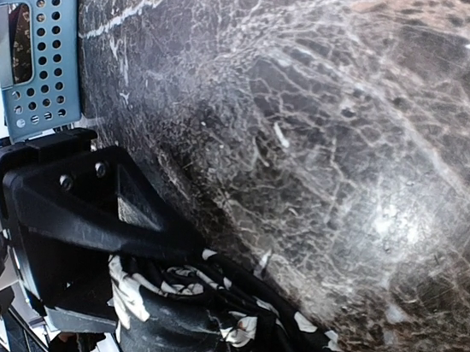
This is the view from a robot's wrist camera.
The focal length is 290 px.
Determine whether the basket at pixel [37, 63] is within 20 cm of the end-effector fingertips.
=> no
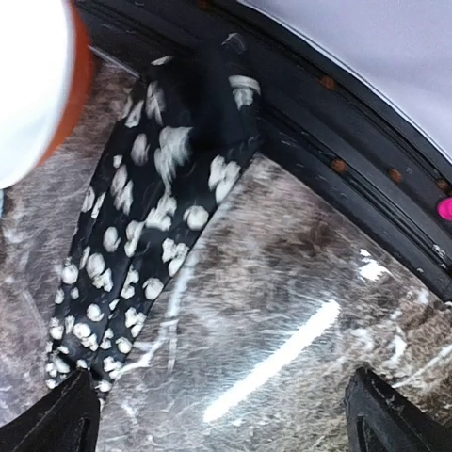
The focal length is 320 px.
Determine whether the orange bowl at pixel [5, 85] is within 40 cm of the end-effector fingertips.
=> yes
